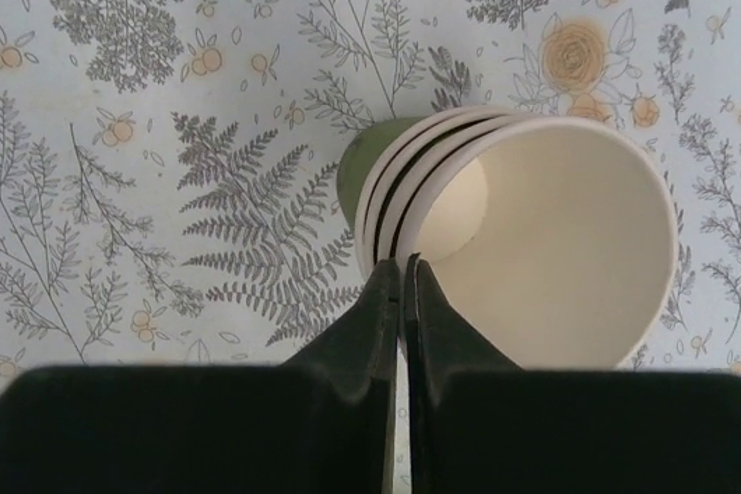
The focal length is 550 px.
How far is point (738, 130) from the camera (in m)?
0.344
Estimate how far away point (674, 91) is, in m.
0.332
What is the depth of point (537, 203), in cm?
21.2
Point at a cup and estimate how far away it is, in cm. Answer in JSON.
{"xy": [541, 219], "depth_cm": 21.1}
